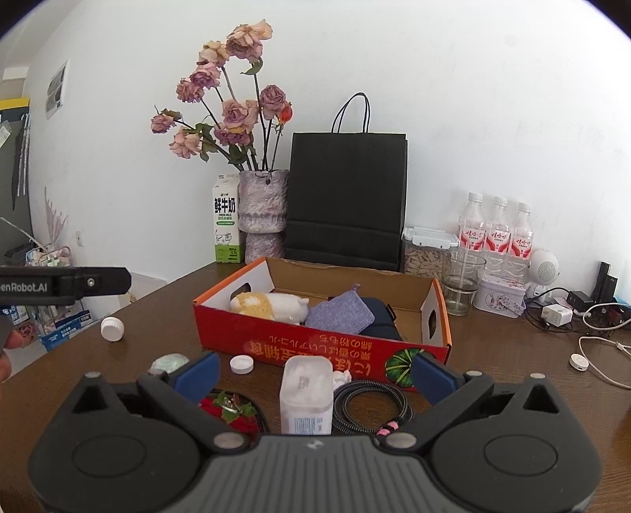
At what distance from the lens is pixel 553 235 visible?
0.53 m

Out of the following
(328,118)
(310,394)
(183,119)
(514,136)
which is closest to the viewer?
(310,394)

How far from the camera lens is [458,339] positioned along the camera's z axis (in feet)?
1.41

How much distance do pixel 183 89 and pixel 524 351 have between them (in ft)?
2.81

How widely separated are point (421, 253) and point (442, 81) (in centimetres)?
41.5

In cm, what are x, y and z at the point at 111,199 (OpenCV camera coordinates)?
(-91.0, -37.6, 102.2)

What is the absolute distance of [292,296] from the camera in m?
0.46

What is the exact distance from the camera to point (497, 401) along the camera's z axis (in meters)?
0.07

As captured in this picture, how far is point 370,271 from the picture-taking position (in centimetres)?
51.7

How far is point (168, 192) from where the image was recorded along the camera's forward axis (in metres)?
0.89

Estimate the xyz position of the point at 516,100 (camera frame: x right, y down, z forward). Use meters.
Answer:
(0.459, -0.425, 0.454)

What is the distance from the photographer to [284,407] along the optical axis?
0.21 metres

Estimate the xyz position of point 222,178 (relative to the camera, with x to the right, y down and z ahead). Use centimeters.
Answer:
(-25.0, -28.2, 71.0)

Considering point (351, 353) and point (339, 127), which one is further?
point (339, 127)

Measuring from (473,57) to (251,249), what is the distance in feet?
2.40

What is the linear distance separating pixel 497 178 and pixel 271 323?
0.58 metres

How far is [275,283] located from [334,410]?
343 mm

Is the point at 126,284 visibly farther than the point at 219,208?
No

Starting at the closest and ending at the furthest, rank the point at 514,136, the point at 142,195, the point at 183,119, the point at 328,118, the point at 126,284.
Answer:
the point at 126,284, the point at 514,136, the point at 328,118, the point at 183,119, the point at 142,195

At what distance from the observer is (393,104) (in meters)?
0.57

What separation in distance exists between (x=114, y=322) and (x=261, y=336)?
0.25 metres

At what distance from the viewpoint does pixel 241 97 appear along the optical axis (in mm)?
682

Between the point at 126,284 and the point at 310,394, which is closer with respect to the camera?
the point at 126,284
